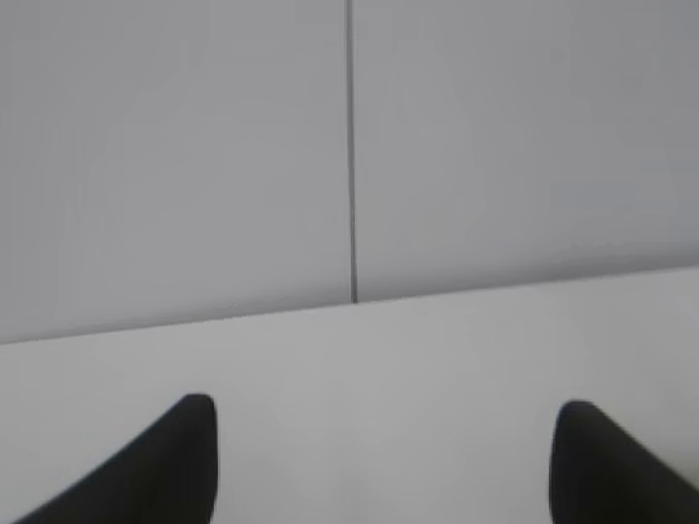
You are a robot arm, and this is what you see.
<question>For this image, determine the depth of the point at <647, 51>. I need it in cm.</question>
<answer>about 53.4cm</answer>
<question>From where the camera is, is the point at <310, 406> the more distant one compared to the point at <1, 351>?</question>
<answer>no</answer>
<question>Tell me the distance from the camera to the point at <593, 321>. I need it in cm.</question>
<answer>about 53.6cm</answer>
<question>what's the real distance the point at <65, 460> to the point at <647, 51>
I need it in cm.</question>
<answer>about 54.0cm</answer>
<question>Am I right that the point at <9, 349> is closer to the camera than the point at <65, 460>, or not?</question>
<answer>no</answer>
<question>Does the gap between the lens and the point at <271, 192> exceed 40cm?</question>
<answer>yes</answer>
